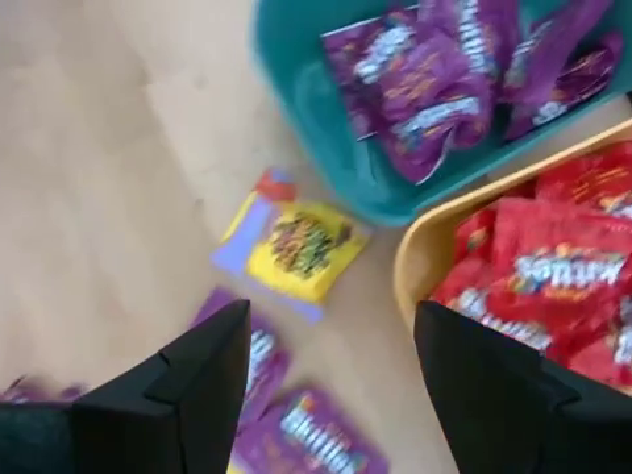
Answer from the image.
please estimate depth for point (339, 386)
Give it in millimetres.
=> About 283 millimetres.
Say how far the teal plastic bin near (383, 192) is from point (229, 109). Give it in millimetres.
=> Approximately 120 millimetres.
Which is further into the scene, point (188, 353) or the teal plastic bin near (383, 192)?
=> The teal plastic bin near (383, 192), I'd say.
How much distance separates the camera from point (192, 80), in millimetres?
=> The depth is 293 millimetres.
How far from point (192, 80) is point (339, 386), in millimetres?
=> Somewhere around 231 millimetres.
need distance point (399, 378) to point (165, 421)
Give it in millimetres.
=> Roughly 254 millimetres.
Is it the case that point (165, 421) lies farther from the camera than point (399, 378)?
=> No.
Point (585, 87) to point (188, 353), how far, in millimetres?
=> Straight line: 275 millimetres.
